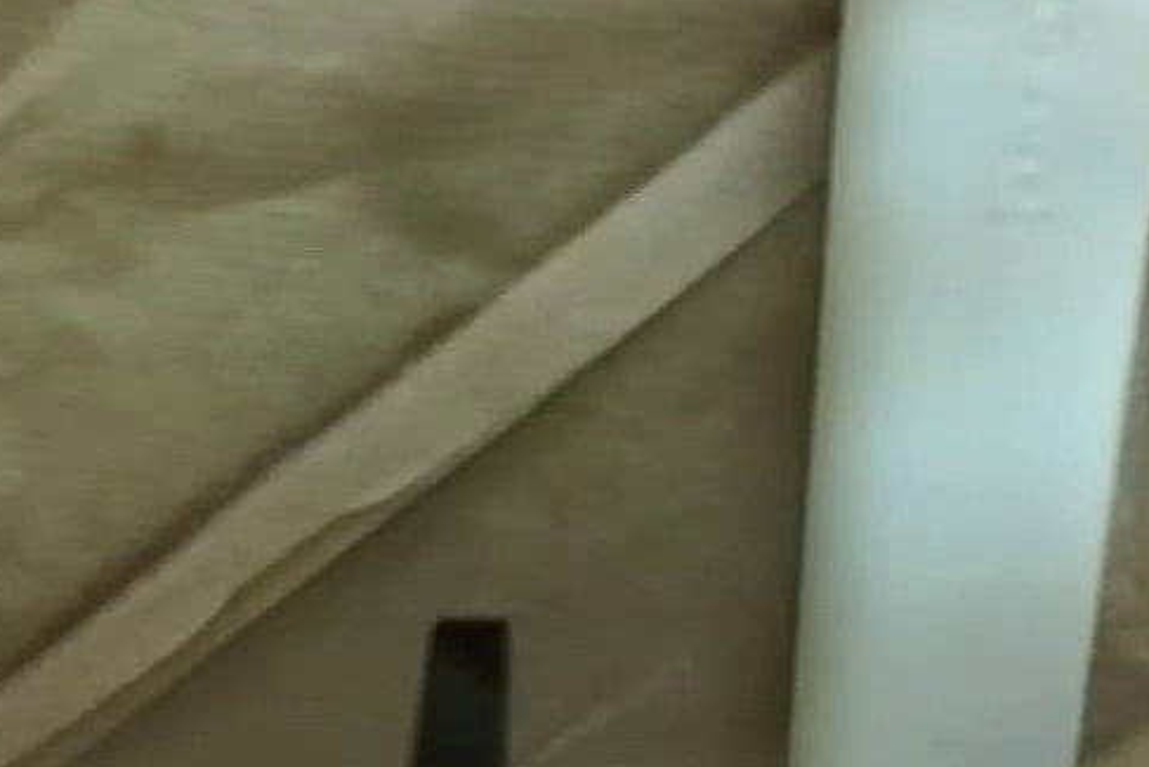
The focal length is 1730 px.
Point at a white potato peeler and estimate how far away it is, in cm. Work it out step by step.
Pixel: (996, 312)
Edge pixels: (813, 393), (1128, 420)
Size in pixels = sqrt((1128 - 813)^2 + (420 - 393)^2) = 316 px
True size ≈ 2.9 cm
Depth = focal length * true size / size in pixels = 1730 * 2.9 / 316 = 15.9 cm
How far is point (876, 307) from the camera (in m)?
0.158
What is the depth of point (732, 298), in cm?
16.9
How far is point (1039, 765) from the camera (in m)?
0.175
